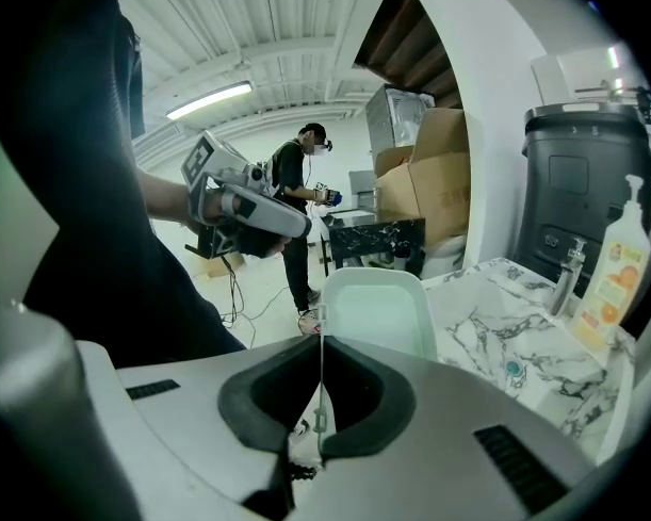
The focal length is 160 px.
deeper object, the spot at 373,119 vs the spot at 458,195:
spot at 373,119
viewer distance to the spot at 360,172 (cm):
279
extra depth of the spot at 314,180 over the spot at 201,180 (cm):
281
